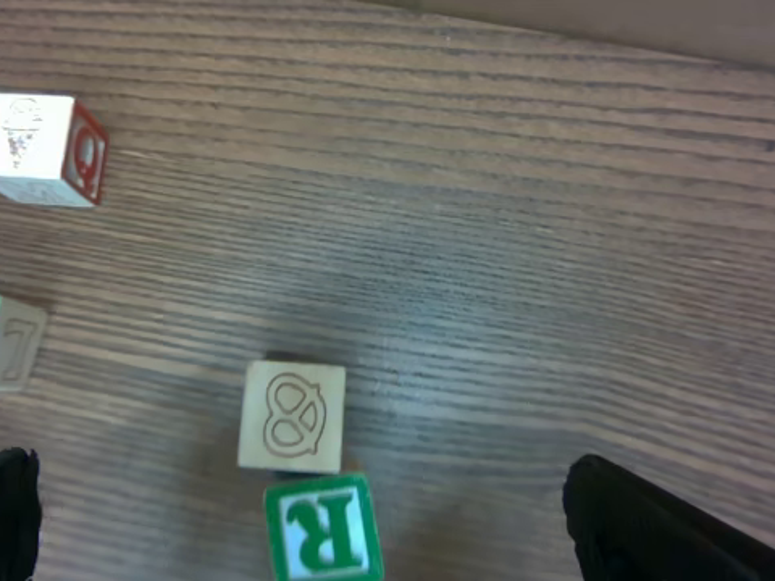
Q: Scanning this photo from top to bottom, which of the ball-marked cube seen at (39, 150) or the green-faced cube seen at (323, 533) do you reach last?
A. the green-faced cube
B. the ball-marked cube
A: A
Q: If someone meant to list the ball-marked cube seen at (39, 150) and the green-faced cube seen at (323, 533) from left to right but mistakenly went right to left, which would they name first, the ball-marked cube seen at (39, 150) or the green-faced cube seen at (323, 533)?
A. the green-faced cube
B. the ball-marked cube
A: A
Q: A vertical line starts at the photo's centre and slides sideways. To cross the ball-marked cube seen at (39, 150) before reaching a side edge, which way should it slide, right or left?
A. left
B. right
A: A
